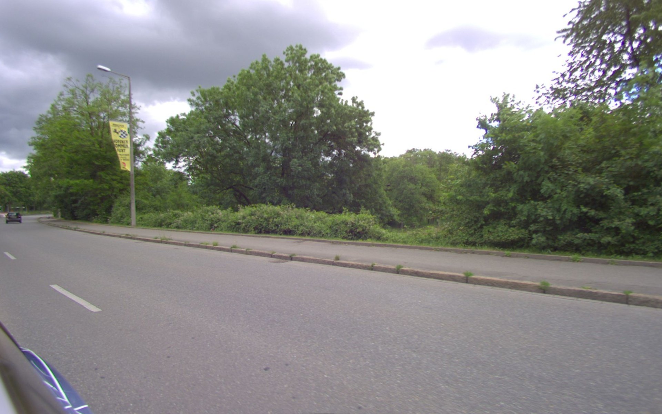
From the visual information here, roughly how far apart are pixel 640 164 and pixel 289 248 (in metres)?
8.84

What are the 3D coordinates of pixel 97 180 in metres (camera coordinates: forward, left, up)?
(35.15, 23.34, 2.52)

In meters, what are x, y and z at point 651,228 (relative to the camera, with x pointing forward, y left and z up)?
(7.49, -7.09, -0.49)

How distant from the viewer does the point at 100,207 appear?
1391 inches

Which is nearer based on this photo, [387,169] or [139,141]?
[387,169]

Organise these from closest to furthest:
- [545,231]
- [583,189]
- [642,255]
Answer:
[642,255] → [583,189] → [545,231]

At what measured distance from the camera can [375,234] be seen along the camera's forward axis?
13362 millimetres

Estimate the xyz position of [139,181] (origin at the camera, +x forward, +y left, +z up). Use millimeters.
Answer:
(38192, 20723, 2628)

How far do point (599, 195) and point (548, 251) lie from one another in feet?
5.27

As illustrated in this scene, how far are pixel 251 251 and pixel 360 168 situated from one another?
2070 cm

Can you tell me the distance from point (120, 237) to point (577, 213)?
20.4 m

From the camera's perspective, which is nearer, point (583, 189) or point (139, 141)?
point (583, 189)

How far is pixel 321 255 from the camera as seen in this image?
359 inches

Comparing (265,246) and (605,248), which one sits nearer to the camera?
(605,248)

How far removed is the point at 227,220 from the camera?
18.6 metres

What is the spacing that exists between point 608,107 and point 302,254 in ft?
26.9

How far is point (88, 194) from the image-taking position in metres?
39.7

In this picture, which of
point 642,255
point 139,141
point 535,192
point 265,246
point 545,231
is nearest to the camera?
point 642,255

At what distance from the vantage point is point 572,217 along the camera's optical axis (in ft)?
26.8

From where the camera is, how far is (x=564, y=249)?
27.5ft

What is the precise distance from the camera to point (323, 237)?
13245 mm

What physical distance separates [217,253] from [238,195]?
96.5 ft

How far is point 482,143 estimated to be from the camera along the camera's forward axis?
366 inches
